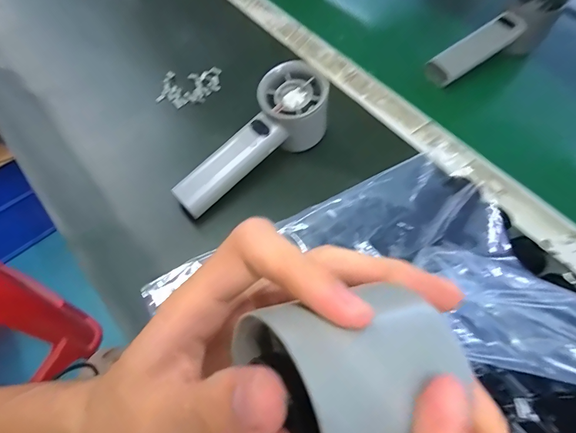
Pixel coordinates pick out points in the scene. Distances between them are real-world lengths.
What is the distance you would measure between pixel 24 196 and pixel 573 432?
1.097 m

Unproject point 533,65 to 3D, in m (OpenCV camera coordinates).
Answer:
(0.286, -0.177, 0.467)

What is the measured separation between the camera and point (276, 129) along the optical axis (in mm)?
317

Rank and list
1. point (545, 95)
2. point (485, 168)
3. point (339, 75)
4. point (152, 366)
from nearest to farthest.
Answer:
point (152, 366)
point (485, 168)
point (339, 75)
point (545, 95)

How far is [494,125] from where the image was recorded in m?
0.502

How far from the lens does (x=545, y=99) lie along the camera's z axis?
0.470 meters

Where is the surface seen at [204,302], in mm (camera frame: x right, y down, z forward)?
(-30, 31, 127)

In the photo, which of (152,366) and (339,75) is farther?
(339,75)

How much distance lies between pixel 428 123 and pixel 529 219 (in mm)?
126

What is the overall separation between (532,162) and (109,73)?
51.1 cm

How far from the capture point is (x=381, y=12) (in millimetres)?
957

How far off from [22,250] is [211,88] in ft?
3.140

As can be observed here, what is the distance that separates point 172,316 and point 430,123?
0.336 meters

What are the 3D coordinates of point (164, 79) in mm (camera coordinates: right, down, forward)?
(-133, -147, 388)

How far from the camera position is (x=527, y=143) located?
488mm

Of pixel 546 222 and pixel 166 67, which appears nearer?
pixel 546 222

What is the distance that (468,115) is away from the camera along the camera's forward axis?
0.509 meters

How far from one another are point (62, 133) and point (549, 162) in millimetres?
552

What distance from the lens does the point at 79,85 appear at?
1.223 feet

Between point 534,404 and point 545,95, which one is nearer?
point 534,404

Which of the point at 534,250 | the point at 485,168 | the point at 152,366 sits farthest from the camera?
the point at 485,168

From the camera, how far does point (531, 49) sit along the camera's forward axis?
459 millimetres

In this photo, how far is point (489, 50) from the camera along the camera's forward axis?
42.0cm
